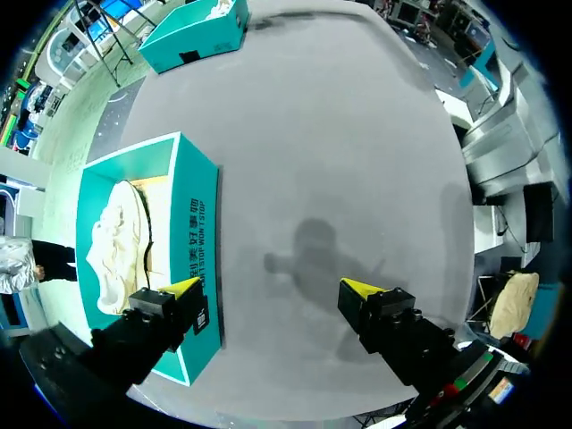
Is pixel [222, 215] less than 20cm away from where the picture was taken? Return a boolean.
False

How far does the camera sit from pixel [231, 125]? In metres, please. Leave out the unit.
0.358

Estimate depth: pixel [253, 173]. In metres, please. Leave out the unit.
0.341

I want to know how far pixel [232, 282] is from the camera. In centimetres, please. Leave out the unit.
32.0

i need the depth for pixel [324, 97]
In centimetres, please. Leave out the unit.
35.2

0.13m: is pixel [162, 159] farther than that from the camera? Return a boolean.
True

